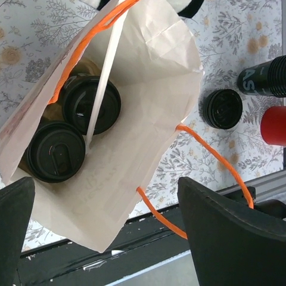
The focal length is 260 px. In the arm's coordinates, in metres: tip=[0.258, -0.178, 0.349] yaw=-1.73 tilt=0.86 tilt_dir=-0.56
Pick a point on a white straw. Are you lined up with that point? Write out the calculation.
White straw: pixel (102, 83)
Spot straight below the gripper: (44, 145)
Error right in the image ≈ 0.064 m
Error up in the image ≈ 0.078 m
Image right, in the arm's axes = (cos(yaw), sin(yaw)) = (cos(-1.73), sin(-1.73)) = (-0.159, -0.987)
Image up, in the arm's axes = (-sin(yaw), cos(yaw)) = (0.987, -0.159)
Move = error right × image right + error up × image up = 0.064 × (-0.159, -0.987) + 0.078 × (0.987, -0.159) = (0.067, -0.076) m
Goal = tip + move = (0.258, -0.178) + (0.067, -0.076) = (0.325, -0.254) m
Length of the move = √(0.067² + (-0.076)²) = 0.101 m
Lined up (within 0.02 m)? 0.101 ≥ 0.02, so no
